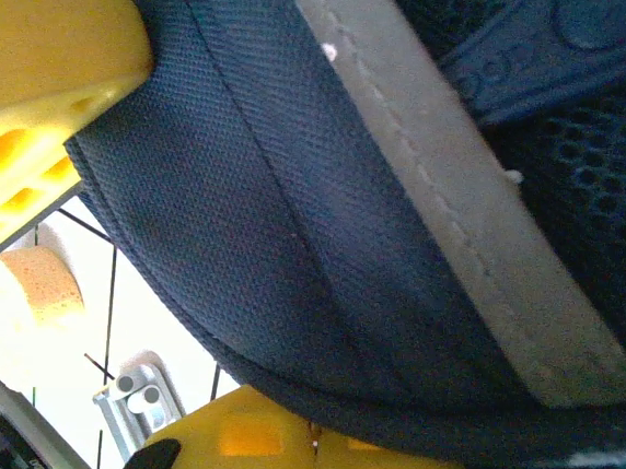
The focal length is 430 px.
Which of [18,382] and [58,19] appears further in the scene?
[18,382]

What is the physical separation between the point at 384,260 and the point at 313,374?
22 millimetres

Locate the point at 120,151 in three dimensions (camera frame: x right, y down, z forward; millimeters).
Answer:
(-35, -15, 77)

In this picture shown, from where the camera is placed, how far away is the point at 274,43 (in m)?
0.06

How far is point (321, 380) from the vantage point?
67mm

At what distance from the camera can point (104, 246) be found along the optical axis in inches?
10.97

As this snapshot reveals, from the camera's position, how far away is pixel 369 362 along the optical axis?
0.214 feet

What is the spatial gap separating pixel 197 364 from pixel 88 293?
4.38 inches

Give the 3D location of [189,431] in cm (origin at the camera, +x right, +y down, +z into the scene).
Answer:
(-1.9, 3.0, 6.5)

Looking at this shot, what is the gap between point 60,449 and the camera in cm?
36.9

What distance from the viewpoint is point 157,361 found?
0.27 meters

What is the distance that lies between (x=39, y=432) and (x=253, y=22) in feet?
1.50

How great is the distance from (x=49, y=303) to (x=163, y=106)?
0.27 m

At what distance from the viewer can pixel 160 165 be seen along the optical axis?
0.07 meters

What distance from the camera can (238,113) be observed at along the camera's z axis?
70 mm

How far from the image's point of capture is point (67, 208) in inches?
11.67

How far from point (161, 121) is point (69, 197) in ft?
0.13

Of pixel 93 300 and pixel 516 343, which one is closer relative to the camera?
pixel 516 343

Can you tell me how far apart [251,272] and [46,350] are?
283 millimetres

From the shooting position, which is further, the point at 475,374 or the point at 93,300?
the point at 93,300

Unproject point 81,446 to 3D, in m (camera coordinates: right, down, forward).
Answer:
(-0.187, 0.171, 0.341)
